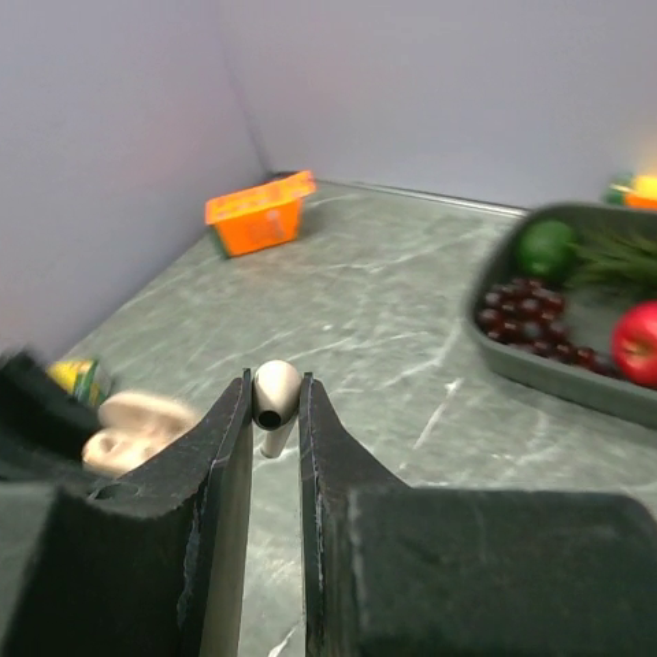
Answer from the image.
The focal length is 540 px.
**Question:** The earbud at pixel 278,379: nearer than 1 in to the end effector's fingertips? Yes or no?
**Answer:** yes

